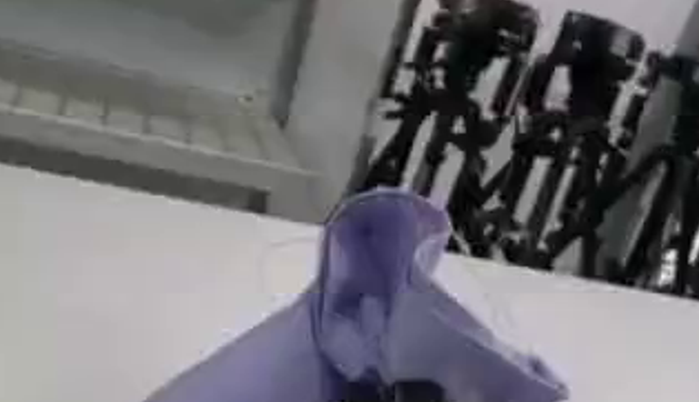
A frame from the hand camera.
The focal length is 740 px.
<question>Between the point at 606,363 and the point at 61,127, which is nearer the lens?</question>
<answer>the point at 606,363</answer>
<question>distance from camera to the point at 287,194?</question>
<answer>1.047 m</answer>
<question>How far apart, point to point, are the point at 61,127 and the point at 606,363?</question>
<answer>0.716 m</answer>
